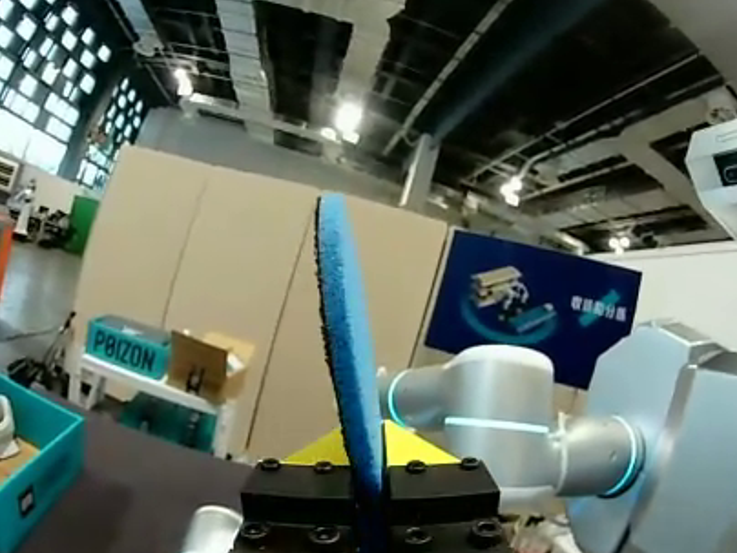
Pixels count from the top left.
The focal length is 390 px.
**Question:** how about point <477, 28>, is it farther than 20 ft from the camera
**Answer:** no

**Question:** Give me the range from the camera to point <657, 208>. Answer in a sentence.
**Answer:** It's about 18.9 ft away.

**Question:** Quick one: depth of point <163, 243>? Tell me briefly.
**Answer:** Close to 7.4 ft.

